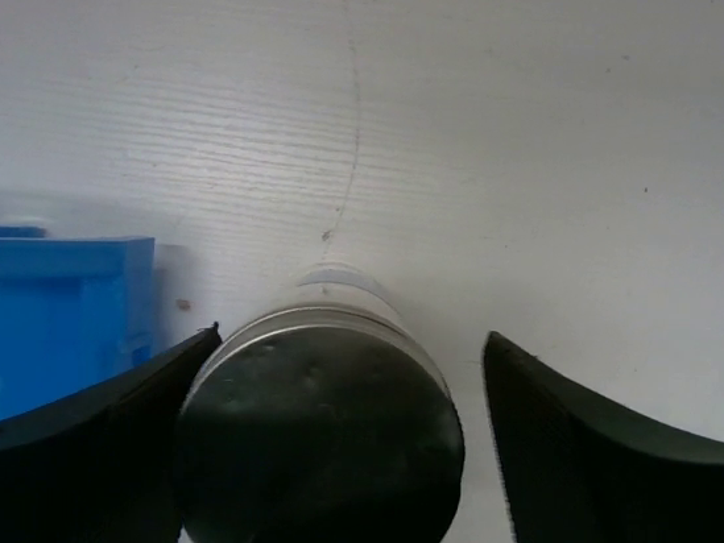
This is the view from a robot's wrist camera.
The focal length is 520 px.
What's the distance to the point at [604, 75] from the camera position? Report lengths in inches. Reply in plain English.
I'd estimate 9.6 inches.
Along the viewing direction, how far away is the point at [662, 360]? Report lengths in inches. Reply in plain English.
It's 10.0 inches away.
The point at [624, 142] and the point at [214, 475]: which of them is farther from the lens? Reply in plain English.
Farther: the point at [624, 142]
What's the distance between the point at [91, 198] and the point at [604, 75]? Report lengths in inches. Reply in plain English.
Straight line: 9.7 inches.
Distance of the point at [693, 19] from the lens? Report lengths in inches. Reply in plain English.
I'd say 9.5 inches.
